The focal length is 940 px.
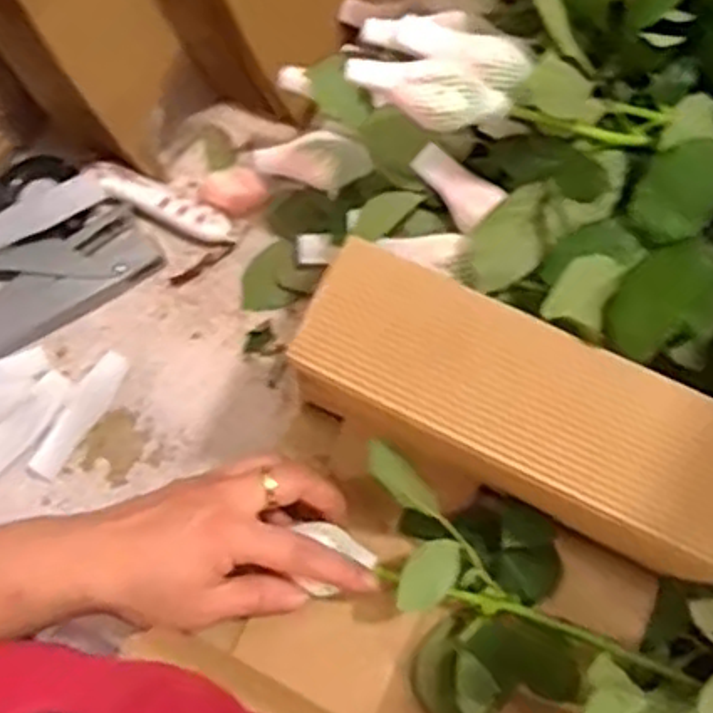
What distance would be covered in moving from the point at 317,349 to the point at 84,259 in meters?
0.270

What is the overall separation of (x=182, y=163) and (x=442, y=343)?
1.035 ft

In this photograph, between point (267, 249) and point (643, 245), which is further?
point (267, 249)

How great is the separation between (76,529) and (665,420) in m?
0.273

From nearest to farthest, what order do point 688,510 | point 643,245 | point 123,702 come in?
point 123,702, point 688,510, point 643,245

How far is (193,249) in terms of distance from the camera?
0.636m

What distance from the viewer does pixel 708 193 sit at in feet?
1.412

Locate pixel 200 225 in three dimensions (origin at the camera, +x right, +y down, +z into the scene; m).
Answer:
(-0.106, -0.089, 0.628)

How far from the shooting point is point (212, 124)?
66.0cm

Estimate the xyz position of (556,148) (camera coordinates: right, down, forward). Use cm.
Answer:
(9.9, -10.3, 46.4)

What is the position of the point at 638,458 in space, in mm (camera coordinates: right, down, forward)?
(123, 44, 414)

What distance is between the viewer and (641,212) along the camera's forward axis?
1.461 ft

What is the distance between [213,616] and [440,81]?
0.277m

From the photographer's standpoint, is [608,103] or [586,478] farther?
[608,103]

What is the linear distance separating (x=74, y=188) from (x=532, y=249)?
0.319m

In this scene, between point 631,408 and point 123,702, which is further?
point 631,408

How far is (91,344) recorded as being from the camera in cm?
62.0

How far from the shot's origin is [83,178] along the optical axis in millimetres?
621

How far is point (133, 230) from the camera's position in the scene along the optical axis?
0.628 m

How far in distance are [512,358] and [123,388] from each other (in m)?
0.295

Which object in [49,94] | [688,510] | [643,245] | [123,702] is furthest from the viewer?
[49,94]

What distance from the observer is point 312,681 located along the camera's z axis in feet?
1.576

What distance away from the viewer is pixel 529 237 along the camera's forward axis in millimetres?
478
